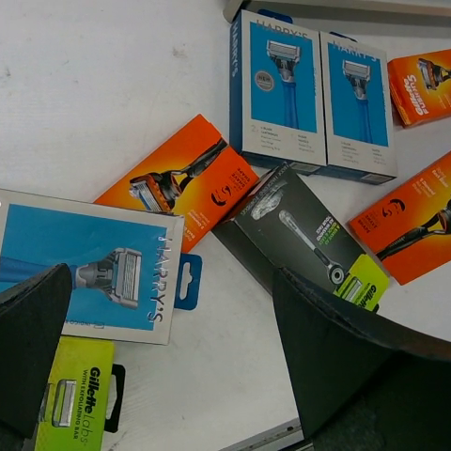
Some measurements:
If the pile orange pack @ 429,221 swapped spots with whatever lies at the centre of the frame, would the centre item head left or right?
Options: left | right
right
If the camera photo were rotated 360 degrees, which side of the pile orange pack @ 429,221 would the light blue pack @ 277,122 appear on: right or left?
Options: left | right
left
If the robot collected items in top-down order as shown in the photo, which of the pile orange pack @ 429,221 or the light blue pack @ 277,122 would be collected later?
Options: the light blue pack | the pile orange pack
the pile orange pack
